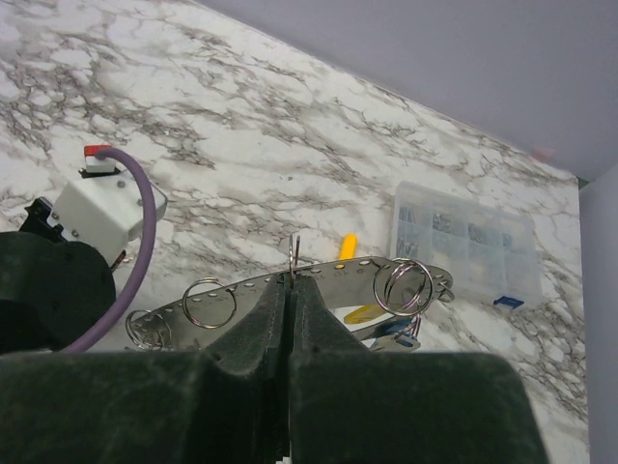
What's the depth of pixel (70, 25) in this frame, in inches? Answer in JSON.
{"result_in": 23.6}
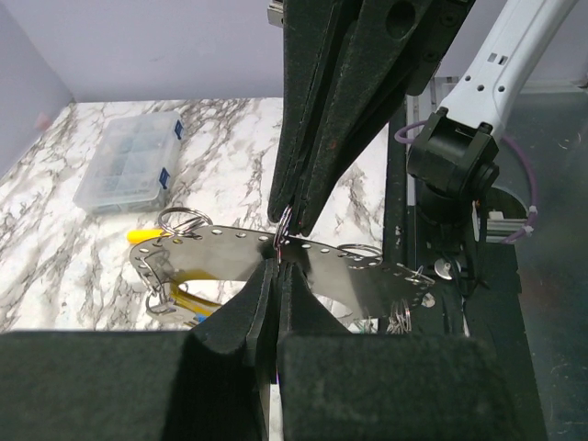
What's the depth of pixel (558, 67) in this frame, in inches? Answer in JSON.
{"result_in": 23.1}
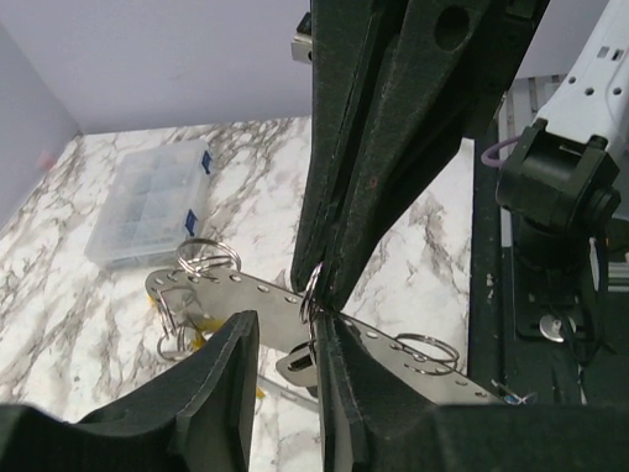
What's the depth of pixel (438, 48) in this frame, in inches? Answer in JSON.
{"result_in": 4.7}
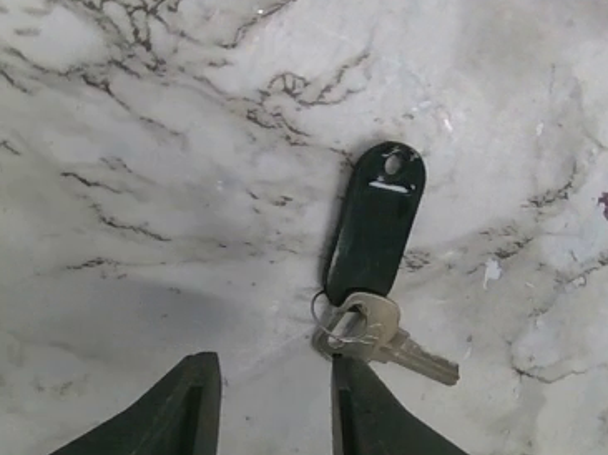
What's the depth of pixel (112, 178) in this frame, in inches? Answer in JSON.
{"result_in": 6.2}
